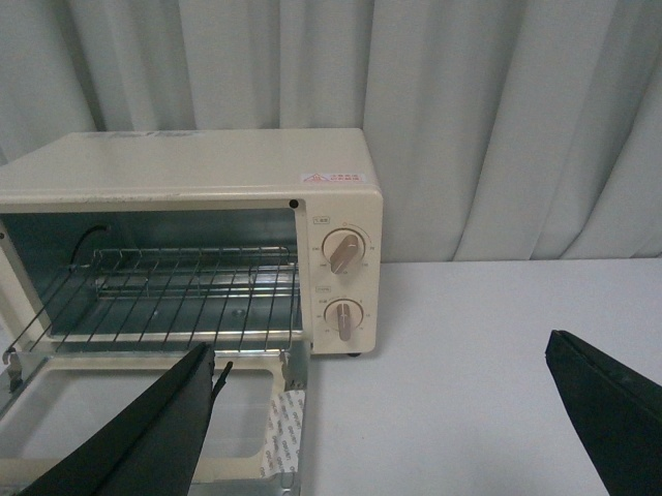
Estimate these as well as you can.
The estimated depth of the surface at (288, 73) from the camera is forty-five centimetres.
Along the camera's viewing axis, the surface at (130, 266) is fifty-one centimetres out.
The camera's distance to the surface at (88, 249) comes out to forty-seven centimetres.
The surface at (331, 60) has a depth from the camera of forty-five centimetres.
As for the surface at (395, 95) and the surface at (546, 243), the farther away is the surface at (546, 243).
